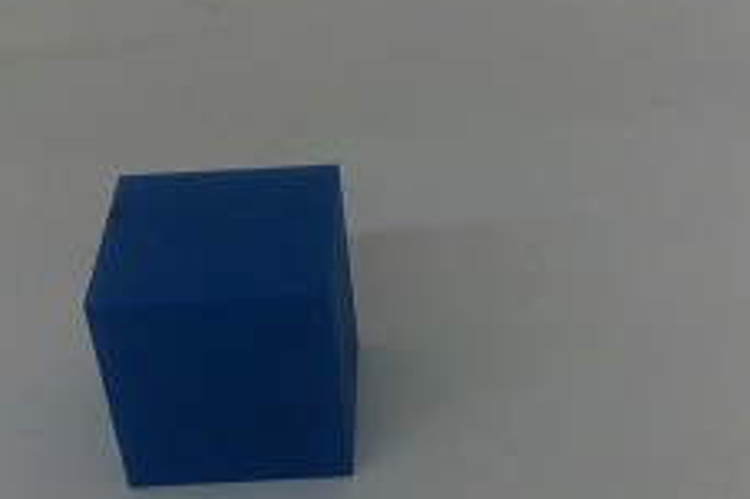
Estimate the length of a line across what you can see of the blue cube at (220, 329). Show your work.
Actual span ≈ 6.9 cm
Endpoints: (212, 173), (228, 480)
Span in the image = √((228 - 212)² + (480 - 173)²) = 307 px
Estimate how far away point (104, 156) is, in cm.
45.4
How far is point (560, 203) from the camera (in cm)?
41.6
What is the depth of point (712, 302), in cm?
37.5
